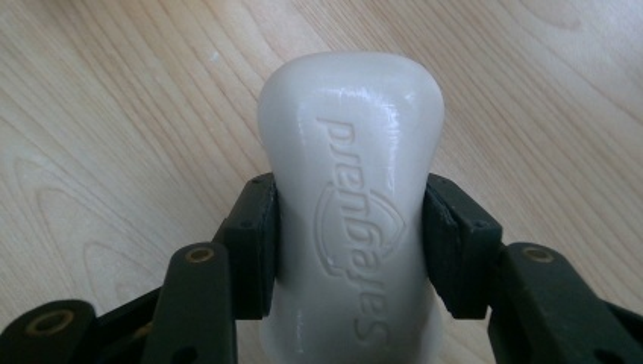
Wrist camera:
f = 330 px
> What's the depth to the surface at <352, 99>?
~0.070 m
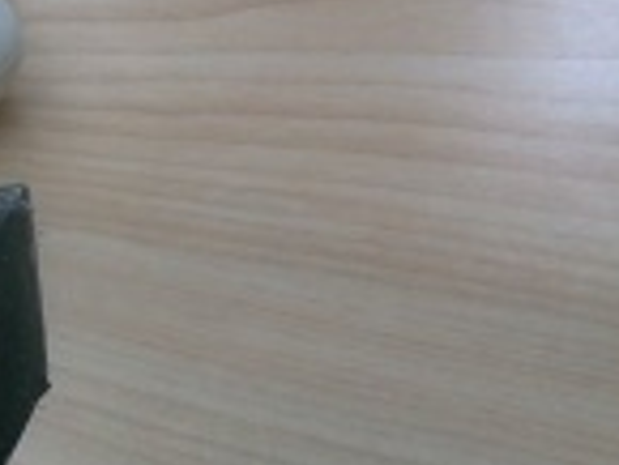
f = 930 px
> What's the depth to the surface at <91, 198>?
~0.166 m
